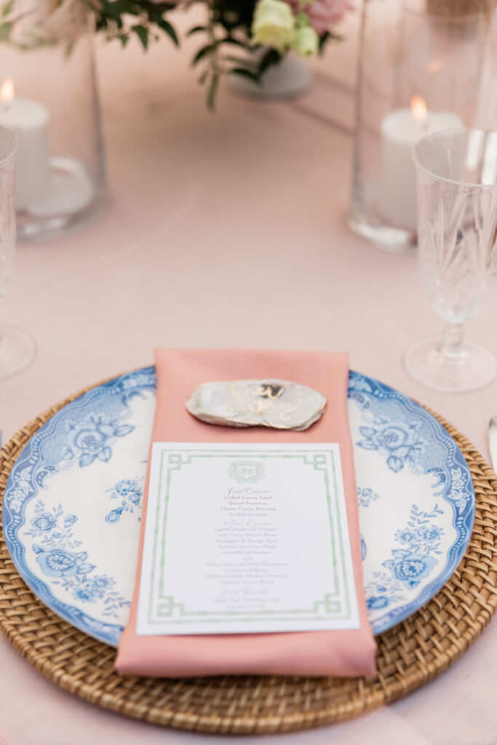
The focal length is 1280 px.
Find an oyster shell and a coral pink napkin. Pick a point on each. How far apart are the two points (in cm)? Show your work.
Oyster shell: pixel (257, 404), depth ≈ 85.3 cm
Coral pink napkin: pixel (193, 430), depth ≈ 83.9 cm
Offset in the image plane ≈ 4.5 cm
Depth offset = 85.3 - 83.9 = 1.4 cm
Straight-line distance = √(offset in the image plane² + depth offset²) = √(4.5² + 1.4²) = 4.7 cm
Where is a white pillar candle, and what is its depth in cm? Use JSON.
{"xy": [402, 159], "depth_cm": 113.5}
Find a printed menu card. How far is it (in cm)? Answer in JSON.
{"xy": [245, 540], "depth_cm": 76.0}
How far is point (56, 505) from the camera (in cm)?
80.0
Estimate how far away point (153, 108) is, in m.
1.419
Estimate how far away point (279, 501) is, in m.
0.787
